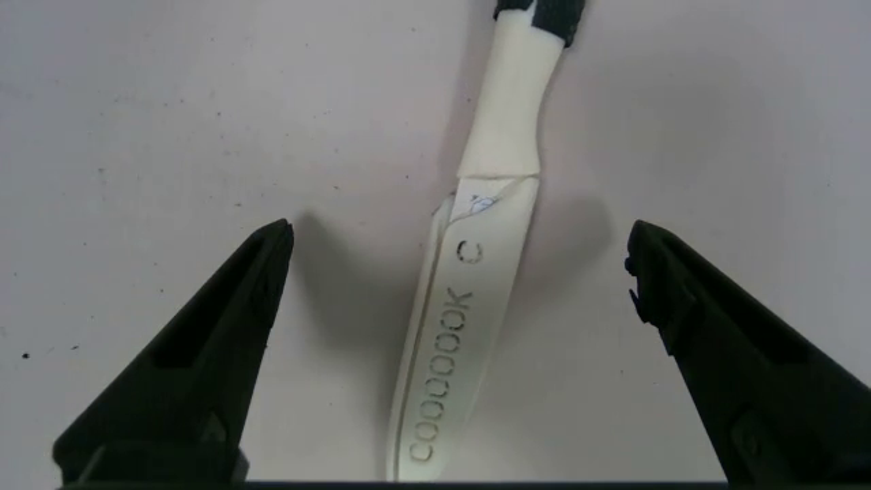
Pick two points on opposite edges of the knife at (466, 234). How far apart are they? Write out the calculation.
Actual size ≈ 2.6 cm
Edges: (432, 225), (522, 249)
Apparent size = √((522 - 432)² + (249 - 225)²) = 93 px
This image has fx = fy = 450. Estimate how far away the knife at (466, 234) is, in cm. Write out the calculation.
Distance = focal length · actual size / apparent size = 450 · 2.6 / 93 = 12.6 cm
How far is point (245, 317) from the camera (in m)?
0.088
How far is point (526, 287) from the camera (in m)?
0.134
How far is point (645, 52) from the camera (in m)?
0.127
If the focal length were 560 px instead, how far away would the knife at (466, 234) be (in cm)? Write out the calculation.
Distance = focal length · actual size / apparent size = 560 · 2.6 / 93 = 15.7 cm
